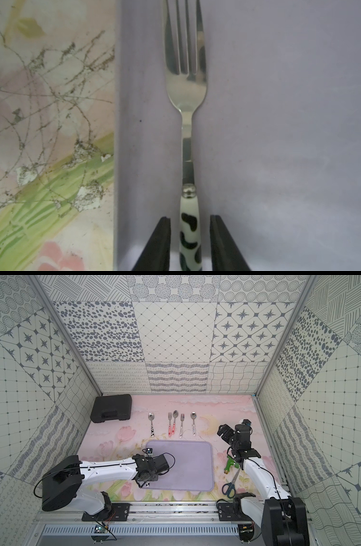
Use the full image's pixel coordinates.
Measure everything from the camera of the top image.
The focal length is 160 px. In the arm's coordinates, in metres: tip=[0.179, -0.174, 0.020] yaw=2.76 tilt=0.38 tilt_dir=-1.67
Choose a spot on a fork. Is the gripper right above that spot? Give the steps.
Fork: at (186, 88)
Where the gripper would land: (191, 225)
Gap right in the image ≈ -0.003 m
Gap up in the image ≈ 0.074 m
Image right, in the arm's axes = (cos(yaw), sin(yaw)) = (cos(2.76), sin(2.76)) = (-0.928, 0.372)
Image up, in the arm's axes = (-sin(yaw), cos(yaw)) = (-0.372, -0.928)
Move = gap right × image right + gap up × image up = -0.003 × (-0.928, 0.372) + 0.074 × (-0.372, -0.928) = (-0.025, -0.070) m
New position = tip + move = (0.179, -0.174) + (-0.025, -0.070) = (0.154, -0.244) m
Distance to move = √((-0.025)² + (-0.070)²) = 0.074 m
Lined up (within 0.02 m)? 0.074 ≥ 0.02, so no
